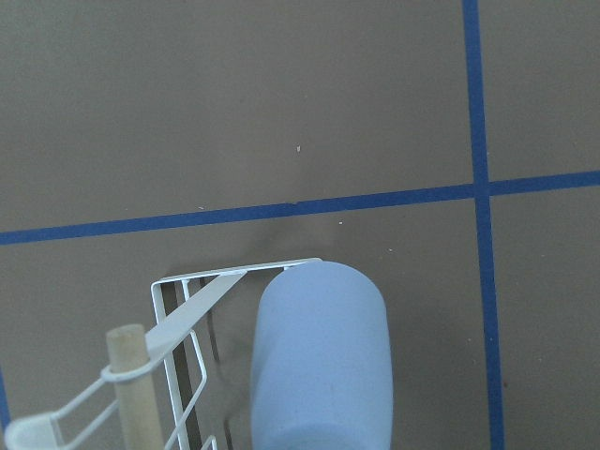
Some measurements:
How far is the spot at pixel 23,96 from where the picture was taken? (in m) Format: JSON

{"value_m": 0.339}

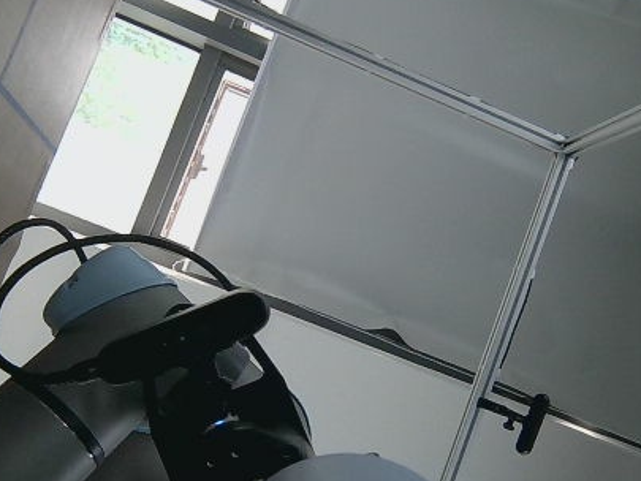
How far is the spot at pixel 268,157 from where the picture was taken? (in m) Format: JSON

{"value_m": 2.656}

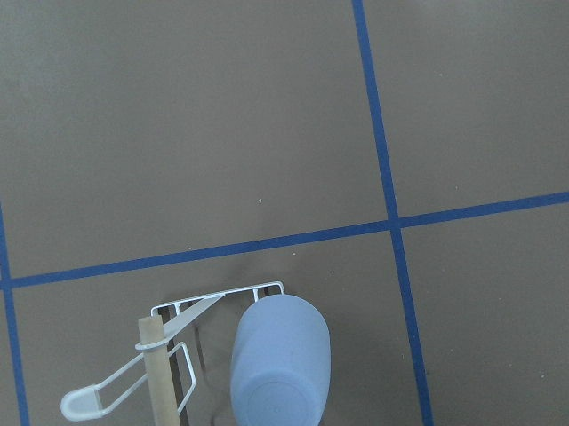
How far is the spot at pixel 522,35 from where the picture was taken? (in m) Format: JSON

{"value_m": 0.396}

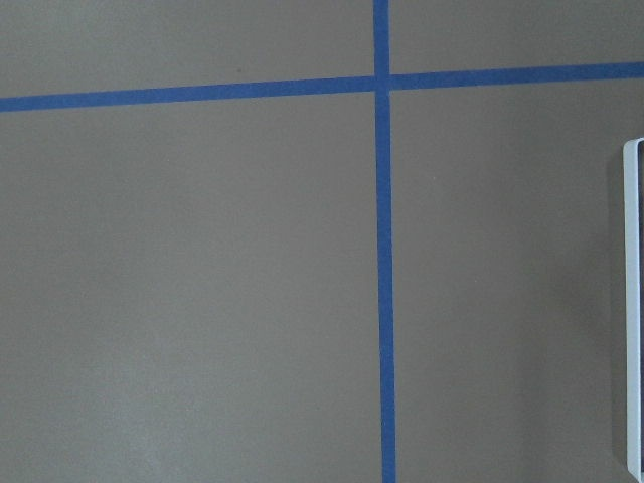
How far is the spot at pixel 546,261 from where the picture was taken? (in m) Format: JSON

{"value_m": 0.313}

